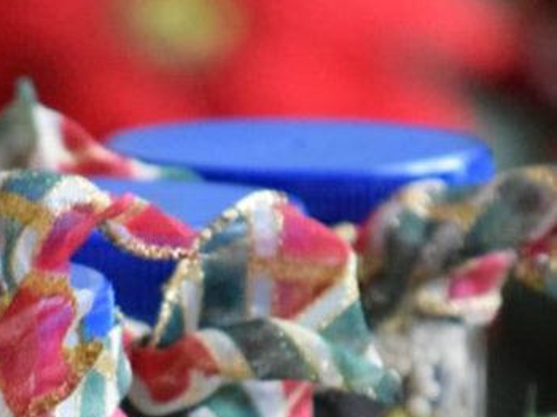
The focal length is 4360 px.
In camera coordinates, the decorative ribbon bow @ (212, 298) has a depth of 721mm.
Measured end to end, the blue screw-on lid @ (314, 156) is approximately 70mm.
